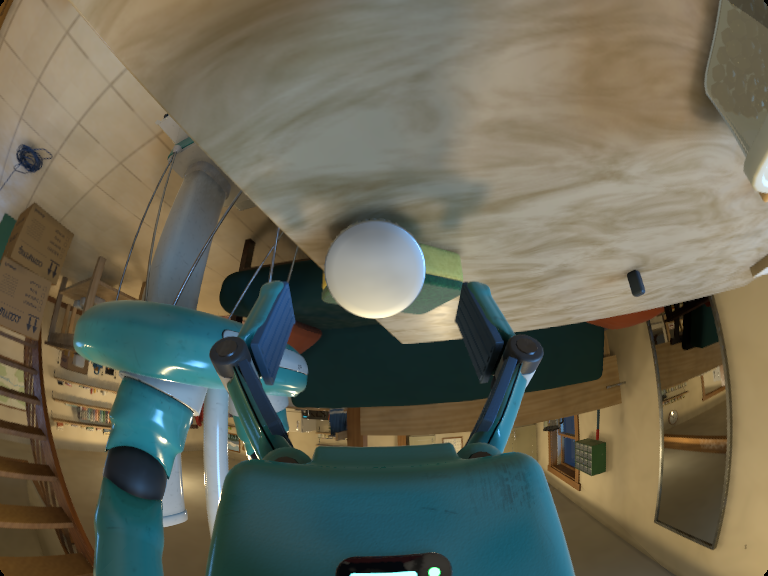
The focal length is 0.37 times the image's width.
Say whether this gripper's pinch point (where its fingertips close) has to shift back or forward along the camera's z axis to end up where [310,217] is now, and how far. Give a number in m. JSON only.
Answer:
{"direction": "forward", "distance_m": 0.035}

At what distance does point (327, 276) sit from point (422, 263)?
5.7cm

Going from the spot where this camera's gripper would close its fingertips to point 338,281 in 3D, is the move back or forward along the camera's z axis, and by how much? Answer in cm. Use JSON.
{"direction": "forward", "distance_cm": 3.4}

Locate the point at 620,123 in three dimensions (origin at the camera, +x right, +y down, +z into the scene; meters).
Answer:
(0.116, -0.081, 0.090)

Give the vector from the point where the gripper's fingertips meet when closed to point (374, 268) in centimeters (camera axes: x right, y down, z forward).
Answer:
(-0.2, -2.1, 3.3)

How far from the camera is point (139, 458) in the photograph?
247mm

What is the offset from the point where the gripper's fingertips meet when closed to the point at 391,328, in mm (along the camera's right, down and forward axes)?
(15, 51, 292)

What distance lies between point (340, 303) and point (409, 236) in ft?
0.190

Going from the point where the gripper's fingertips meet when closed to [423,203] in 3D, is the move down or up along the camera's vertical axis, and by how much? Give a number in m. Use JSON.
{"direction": "up", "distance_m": 0.059}

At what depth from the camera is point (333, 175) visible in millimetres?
139

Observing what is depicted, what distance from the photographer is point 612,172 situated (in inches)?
4.80

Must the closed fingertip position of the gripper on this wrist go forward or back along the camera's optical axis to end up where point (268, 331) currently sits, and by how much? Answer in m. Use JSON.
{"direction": "back", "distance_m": 0.032}

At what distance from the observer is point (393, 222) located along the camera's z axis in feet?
0.589

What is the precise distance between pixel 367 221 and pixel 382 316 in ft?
0.193

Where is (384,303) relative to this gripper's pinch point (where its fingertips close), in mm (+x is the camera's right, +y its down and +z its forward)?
(4, 0, 39)

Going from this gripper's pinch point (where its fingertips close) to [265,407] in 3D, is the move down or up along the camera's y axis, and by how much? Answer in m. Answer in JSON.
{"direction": "down", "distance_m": 0.025}

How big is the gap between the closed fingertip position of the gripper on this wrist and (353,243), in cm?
4.7

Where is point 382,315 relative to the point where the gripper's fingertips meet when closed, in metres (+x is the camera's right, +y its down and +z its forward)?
(0.003, 0.007, 0.041)

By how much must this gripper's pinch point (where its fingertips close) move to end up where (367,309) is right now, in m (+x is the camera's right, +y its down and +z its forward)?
(-0.006, 0.004, 0.040)

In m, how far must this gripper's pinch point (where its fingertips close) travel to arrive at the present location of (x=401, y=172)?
0.070
